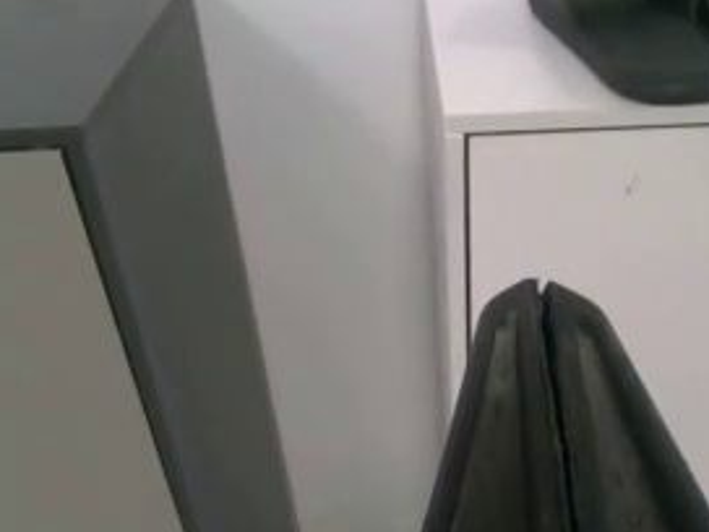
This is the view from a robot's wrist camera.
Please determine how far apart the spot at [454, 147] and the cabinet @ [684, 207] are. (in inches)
4.6
